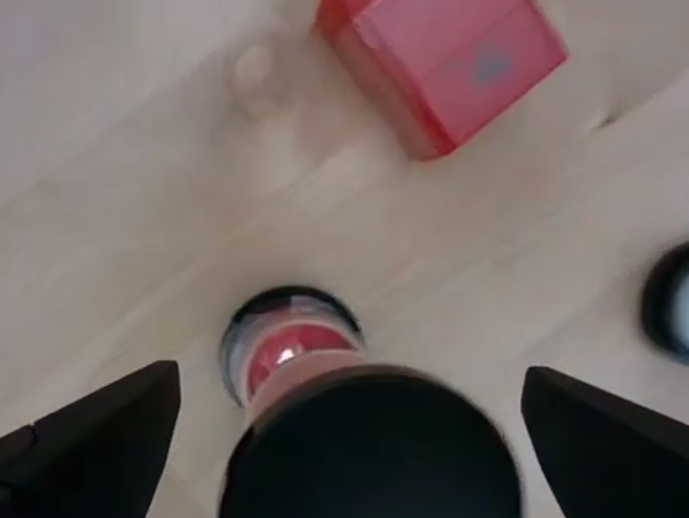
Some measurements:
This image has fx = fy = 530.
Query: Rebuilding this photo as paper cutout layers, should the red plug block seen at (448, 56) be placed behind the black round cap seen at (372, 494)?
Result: yes
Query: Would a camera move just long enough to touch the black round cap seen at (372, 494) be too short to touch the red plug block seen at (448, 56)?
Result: yes
